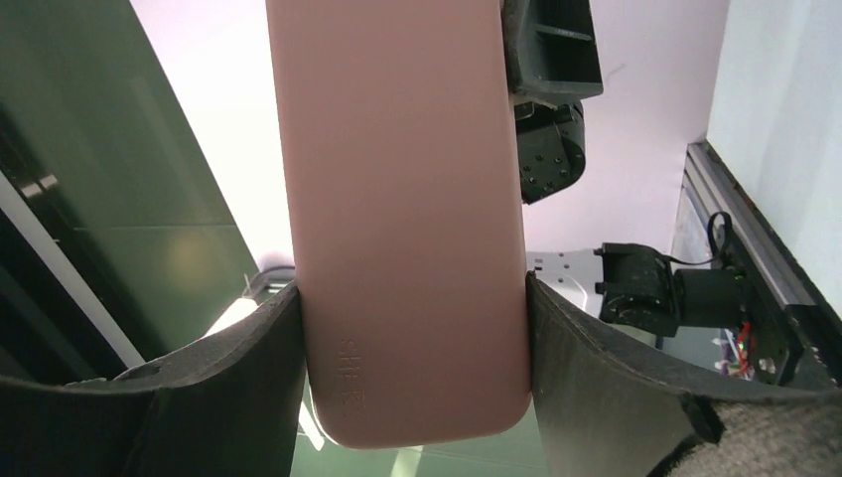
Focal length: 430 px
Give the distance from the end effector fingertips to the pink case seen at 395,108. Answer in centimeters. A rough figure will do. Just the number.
6
